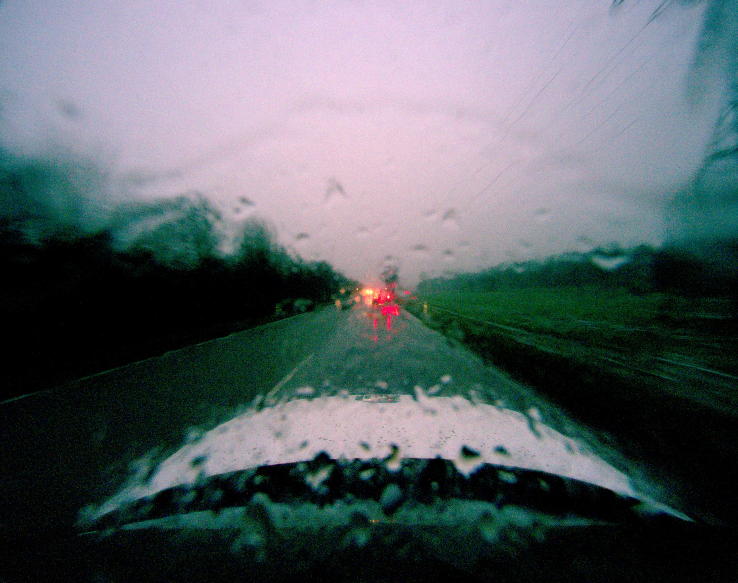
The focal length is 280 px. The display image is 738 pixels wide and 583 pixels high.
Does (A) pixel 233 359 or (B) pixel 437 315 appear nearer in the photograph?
(A) pixel 233 359

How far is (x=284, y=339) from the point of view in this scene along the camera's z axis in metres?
9.19

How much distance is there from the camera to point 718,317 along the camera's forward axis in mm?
20532

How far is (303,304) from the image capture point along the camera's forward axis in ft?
116

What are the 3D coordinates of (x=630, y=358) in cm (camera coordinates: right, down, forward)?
(881, 233, 949)

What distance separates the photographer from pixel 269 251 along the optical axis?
23606 millimetres

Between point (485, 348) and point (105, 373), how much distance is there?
8385 mm

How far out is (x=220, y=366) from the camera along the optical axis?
19.4ft

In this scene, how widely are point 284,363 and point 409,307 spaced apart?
12246 millimetres

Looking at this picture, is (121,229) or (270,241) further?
(270,241)

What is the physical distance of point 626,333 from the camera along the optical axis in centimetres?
1371

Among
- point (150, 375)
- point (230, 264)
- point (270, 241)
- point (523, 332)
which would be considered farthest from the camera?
point (270, 241)

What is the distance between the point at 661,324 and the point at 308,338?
76.8ft

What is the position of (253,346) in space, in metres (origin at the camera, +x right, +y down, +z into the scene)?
(-3.47, 1.62, 7.97)

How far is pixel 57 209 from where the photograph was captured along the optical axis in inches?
378

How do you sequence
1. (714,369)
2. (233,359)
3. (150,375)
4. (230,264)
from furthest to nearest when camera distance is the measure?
(230,264) → (714,369) → (233,359) → (150,375)

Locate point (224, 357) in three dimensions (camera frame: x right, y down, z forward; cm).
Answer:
(-359, 161, 662)

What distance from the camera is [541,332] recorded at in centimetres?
1609

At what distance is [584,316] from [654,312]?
10347mm

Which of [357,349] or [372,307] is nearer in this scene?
[357,349]

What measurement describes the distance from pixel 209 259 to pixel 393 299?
13.5 meters

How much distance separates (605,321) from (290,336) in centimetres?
2339

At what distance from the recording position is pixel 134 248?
1133 centimetres
